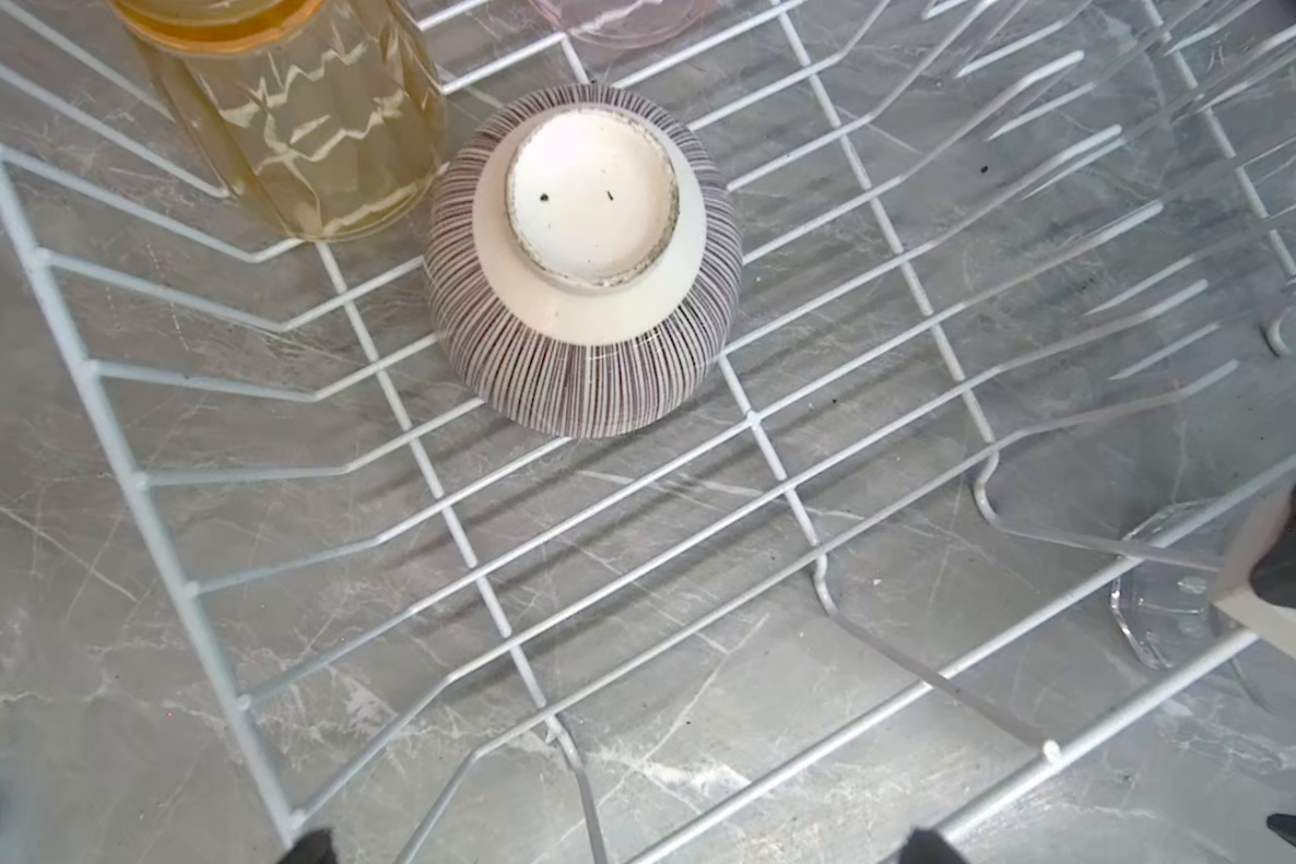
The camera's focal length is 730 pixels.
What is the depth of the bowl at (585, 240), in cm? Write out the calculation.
Real size ≈ 9.8 cm
Opposite edges: (429, 238), (739, 282)
Size in pixels = √((739 − 429)² + (282 − 238)²) = 313 px
Depth = focal length × real size / size in pixels = 730 × 9.8 / 313 = 22.9 cm
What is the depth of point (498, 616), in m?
0.26
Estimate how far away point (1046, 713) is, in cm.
29.2
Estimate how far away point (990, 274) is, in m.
0.31
